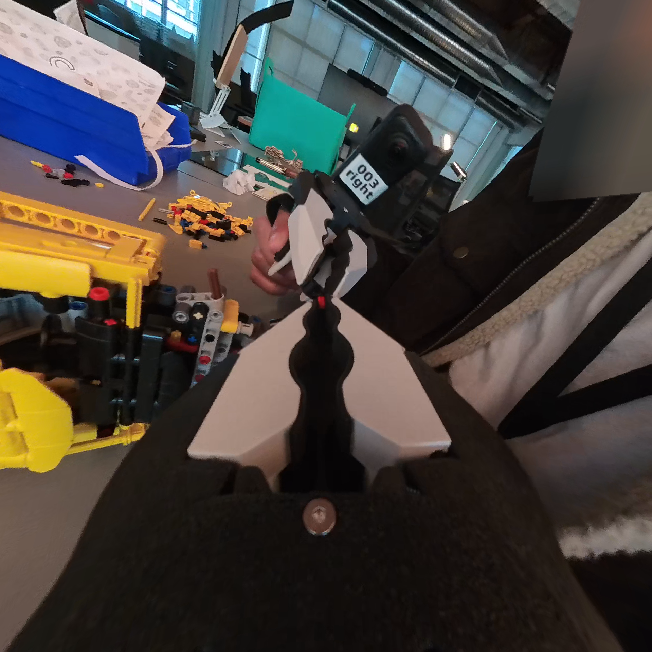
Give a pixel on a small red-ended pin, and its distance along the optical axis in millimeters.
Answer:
(320, 301), 128 millimeters

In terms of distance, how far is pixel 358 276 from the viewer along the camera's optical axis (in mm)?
194

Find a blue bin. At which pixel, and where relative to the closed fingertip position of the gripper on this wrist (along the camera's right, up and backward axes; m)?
(70, 116), offset (-0.354, 0.276, -0.226)

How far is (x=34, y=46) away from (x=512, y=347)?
2.528ft

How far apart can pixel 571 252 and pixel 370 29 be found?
7009 millimetres

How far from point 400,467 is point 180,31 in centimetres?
732.2

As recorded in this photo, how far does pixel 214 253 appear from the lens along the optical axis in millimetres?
381

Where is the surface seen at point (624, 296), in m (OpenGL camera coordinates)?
(0.204, 0.020, -0.187)

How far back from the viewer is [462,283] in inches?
11.77

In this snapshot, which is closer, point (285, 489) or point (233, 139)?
point (285, 489)

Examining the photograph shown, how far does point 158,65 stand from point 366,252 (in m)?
6.974

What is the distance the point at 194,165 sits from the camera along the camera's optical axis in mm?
664

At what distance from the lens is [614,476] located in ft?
0.511

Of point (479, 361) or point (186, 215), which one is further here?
point (186, 215)

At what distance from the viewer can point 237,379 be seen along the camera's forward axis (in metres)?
0.084

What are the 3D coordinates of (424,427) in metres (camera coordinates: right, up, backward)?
(0.025, -0.026, -0.070)

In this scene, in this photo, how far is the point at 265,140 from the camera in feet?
4.046

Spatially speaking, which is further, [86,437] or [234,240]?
[234,240]

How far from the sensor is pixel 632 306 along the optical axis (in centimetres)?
18.2
